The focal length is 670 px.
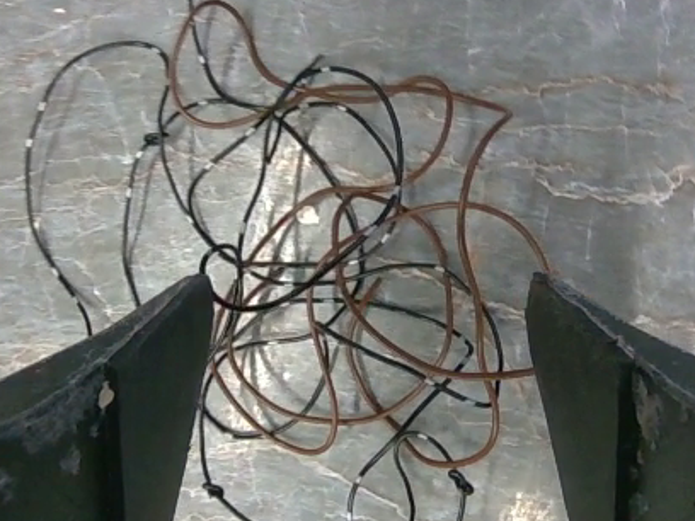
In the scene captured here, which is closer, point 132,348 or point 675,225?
point 132,348

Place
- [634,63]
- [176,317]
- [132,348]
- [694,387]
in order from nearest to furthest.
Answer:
[694,387] → [132,348] → [176,317] → [634,63]

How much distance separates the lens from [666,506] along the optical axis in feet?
0.269

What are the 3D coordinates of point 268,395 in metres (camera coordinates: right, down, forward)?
(-0.025, 0.044, 0.221)

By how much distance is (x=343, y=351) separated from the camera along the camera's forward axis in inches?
8.38

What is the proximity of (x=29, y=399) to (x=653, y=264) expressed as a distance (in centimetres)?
16.3

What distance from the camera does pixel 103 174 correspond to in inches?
8.93

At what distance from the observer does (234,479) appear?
22.7 centimetres

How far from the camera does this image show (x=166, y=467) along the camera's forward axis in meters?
0.122

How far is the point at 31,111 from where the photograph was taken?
0.231 m

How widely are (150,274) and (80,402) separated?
5.61 inches

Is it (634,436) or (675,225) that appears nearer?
(634,436)

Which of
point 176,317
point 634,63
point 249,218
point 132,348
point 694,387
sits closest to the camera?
point 694,387

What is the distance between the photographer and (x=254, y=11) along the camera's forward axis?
208 millimetres

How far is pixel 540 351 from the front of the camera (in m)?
0.142

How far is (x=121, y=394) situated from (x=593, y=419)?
0.074 metres

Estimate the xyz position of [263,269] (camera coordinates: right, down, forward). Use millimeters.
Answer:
(-27, 3, 216)

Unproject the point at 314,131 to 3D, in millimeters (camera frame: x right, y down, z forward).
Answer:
(-10, -40, 207)

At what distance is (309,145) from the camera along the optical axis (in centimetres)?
20.8

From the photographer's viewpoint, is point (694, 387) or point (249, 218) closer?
point (694, 387)

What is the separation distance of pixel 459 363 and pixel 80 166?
14.2cm

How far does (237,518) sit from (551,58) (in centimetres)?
17.7

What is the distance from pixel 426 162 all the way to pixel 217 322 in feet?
0.281
